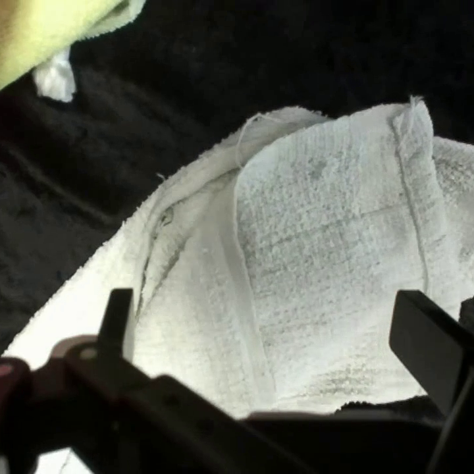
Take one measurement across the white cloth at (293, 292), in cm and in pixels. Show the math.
Actual span ≈ 15.4 cm
Edges: (174, 176), (402, 398)
Apparent span = √((402 − 174)² + (398 − 176)²) = 318 px
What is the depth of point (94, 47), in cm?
21.5
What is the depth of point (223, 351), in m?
0.219
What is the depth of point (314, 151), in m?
0.196
